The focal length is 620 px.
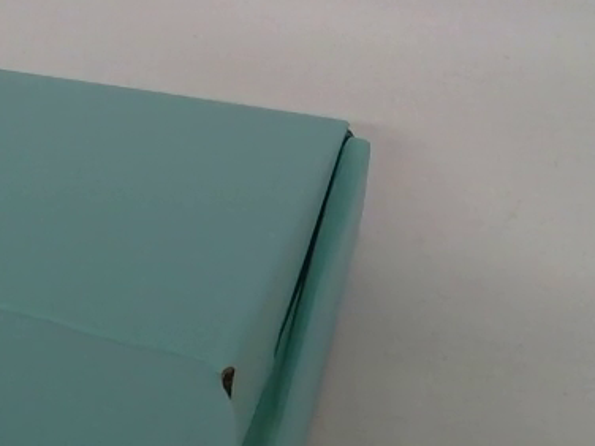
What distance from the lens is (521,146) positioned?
0.205m

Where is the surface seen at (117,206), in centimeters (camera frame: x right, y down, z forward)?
(-3.7, -0.3, 12.3)

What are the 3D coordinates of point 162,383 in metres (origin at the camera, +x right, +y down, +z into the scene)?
(-0.018, 0.021, 0.079)

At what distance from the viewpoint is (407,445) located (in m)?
0.162

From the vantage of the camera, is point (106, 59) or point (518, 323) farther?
point (106, 59)

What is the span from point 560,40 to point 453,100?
45 mm

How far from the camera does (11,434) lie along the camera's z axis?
0.066 metres

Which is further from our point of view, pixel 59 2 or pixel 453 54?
pixel 59 2

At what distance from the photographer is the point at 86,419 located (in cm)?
7.1

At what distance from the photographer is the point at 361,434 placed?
0.164 metres

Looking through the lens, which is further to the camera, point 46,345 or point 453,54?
point 453,54

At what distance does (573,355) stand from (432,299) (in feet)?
0.129

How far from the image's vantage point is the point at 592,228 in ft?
0.623

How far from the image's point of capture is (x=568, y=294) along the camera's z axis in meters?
0.180

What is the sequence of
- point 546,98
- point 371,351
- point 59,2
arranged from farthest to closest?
1. point 59,2
2. point 546,98
3. point 371,351

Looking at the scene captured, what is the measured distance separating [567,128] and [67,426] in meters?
0.186

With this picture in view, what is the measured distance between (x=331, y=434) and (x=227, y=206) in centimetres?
7.2

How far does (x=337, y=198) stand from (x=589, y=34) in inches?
4.42

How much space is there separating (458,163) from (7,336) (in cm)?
15.5

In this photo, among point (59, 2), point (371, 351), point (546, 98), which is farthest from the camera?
point (59, 2)

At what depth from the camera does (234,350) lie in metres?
0.089

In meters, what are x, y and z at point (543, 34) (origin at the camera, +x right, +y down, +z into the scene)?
(0.085, -0.065, 0.226)

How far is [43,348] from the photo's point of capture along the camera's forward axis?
0.081 meters
